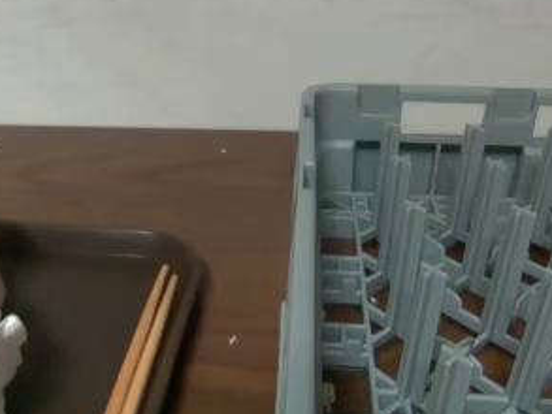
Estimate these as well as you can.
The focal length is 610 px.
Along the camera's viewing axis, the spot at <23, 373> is 320 mm out.
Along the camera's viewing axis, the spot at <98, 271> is 401 mm out.
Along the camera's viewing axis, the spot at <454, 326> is 358 mm out.
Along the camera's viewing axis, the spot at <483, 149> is 410 mm out.
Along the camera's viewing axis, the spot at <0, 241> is 416 mm out.
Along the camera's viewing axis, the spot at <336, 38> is 564 mm out.
